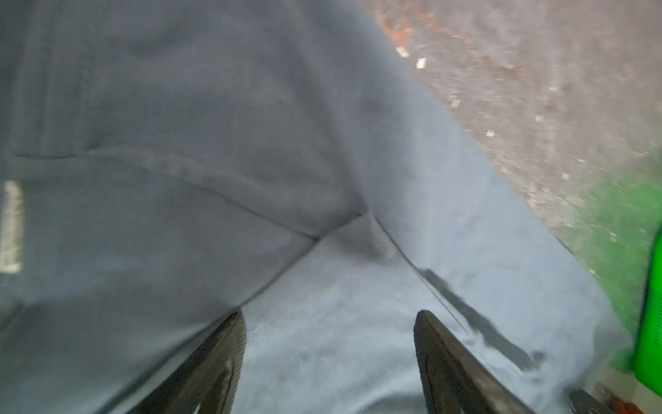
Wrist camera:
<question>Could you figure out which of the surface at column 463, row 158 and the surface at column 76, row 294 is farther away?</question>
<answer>The surface at column 463, row 158</answer>
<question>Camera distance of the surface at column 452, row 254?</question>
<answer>Around 15.4 cm</answer>
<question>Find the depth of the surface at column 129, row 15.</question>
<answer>Around 7.3 cm</answer>
